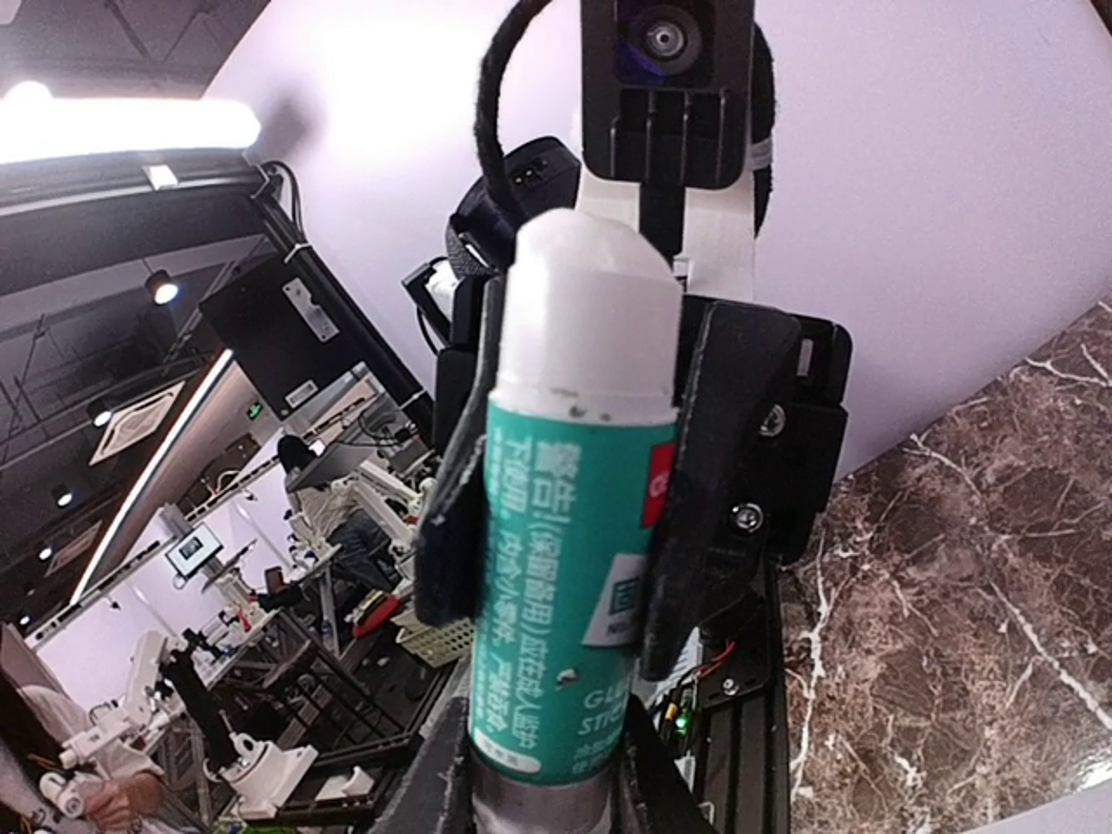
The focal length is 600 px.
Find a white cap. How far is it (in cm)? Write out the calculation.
Position in the image: (593, 296)
Endpoints: (506, 306), (676, 330)
Size in the image = √((676 − 506)² + (330 − 306)²) = 172 px
Real size ≈ 1.9 cm
Depth = focal length × real size ÷ size in the image = 600 × 1.9 ÷ 172 = 6.6 cm
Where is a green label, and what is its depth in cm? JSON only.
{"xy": [577, 490], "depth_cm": 6.3}
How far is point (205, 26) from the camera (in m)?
2.129
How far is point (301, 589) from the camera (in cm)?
337.3
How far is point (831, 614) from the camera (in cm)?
44.5
